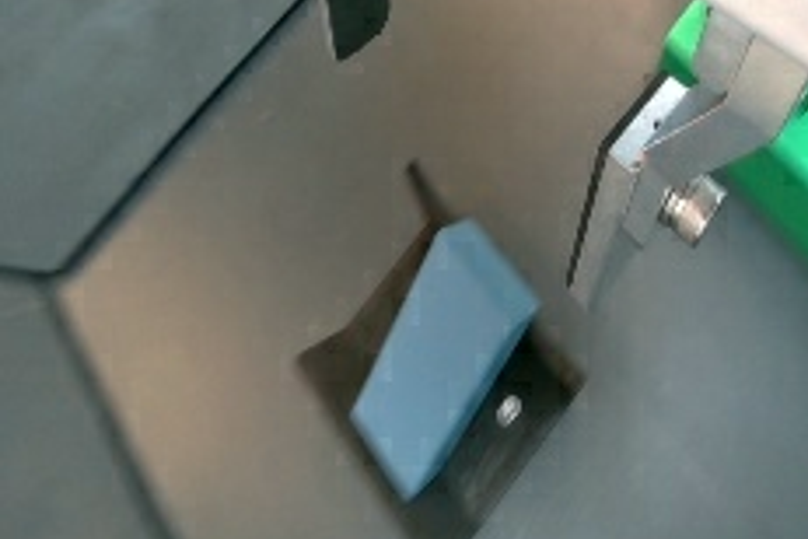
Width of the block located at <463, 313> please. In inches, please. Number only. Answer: 2.1
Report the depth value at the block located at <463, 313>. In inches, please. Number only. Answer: 10.0
